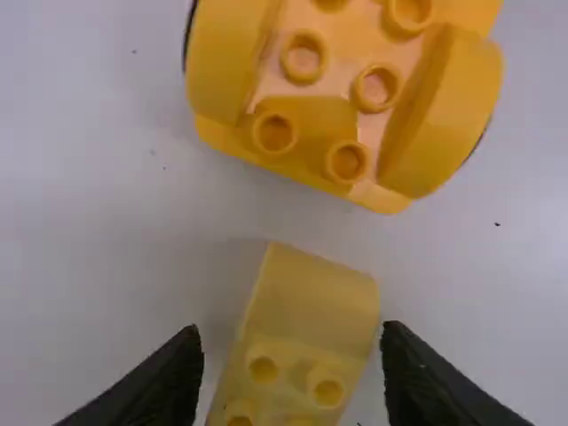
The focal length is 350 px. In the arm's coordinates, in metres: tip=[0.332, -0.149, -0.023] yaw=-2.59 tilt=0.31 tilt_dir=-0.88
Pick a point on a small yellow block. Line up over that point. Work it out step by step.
Small yellow block: at (311, 305)
Going straight down, the gripper lands at: (293, 342)
Gap right in the image ≈ 0.005 m
Gap up in the image ≈ 0.013 m
Image right, in the arm's axes = (cos(yaw), sin(yaw)) = (cos(-2.59), sin(-2.59)) = (-0.852, -0.524)
Image up, in the arm's axes = (-sin(yaw), cos(yaw)) = (0.524, -0.852)
Move = gap right × image right + gap up × image up = 0.005 × (-0.852, -0.524) + 0.013 × (0.524, -0.852) = (0.003, -0.014) m
New position = tip + move = (0.332, -0.149) + (0.003, -0.014) = (0.335, -0.163) m
Length of the move = √(0.003² + (-0.014)²) = 0.014 m
Lined up before the move (within 0.02 m)? 0.014 < 0.02, so yes
